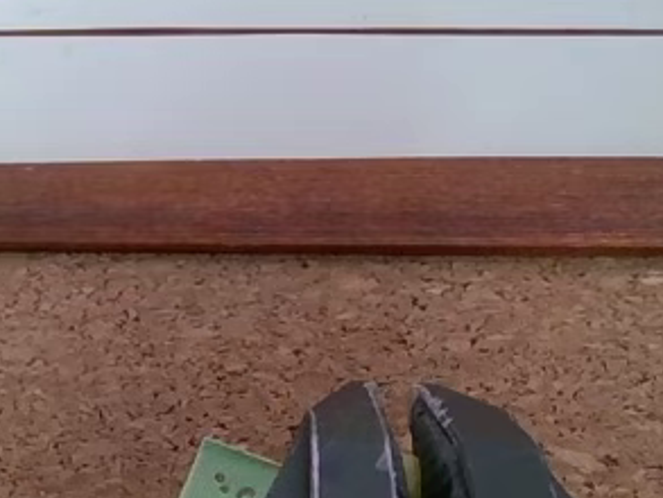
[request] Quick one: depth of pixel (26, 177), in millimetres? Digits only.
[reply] 147
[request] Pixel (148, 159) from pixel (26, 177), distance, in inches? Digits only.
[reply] 0.8
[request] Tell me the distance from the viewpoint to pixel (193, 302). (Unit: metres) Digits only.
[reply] 0.132
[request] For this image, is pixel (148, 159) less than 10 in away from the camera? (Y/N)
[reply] Y
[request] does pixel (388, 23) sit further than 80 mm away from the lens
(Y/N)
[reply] Y
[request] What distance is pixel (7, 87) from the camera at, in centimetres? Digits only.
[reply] 17.8
